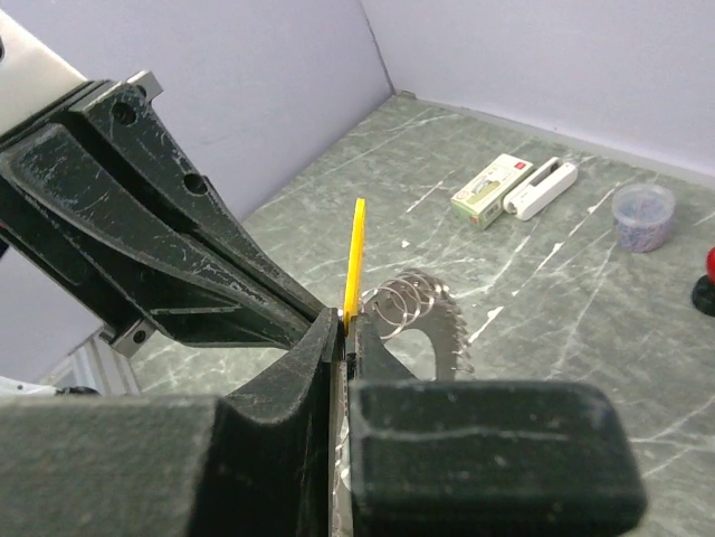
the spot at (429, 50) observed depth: 30.6 inches
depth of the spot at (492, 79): 28.3 inches
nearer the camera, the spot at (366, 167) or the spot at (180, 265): the spot at (180, 265)
